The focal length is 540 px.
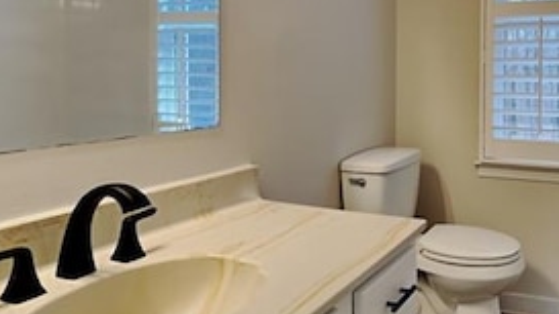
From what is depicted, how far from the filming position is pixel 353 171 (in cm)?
216

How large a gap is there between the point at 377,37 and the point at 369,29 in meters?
0.10

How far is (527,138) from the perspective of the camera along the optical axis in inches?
90.8

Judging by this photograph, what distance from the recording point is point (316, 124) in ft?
6.59

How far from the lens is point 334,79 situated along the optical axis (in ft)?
6.92

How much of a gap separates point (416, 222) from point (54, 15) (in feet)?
2.91

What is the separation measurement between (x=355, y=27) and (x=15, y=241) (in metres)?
1.50

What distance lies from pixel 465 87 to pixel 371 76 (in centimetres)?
47

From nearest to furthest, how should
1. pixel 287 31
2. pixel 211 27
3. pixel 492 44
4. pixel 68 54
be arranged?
pixel 68 54, pixel 211 27, pixel 287 31, pixel 492 44

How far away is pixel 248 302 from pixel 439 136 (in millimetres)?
1836

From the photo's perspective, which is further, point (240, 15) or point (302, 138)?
point (302, 138)

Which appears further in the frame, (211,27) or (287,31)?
(287,31)

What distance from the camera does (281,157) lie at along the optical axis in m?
1.84

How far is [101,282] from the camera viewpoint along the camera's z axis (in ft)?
3.63

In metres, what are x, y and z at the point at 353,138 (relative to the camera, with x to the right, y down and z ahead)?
(0.32, -0.08, 2.28)

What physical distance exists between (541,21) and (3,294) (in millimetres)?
2097

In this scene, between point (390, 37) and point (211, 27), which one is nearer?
point (211, 27)

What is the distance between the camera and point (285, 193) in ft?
6.16

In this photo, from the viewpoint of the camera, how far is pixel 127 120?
4.40ft

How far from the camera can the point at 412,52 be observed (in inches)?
102

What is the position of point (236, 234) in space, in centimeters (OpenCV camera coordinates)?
(-8, 17, 132)

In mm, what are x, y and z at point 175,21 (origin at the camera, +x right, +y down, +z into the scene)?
(-245, -343, 1419)

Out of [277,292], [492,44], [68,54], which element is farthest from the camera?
[492,44]
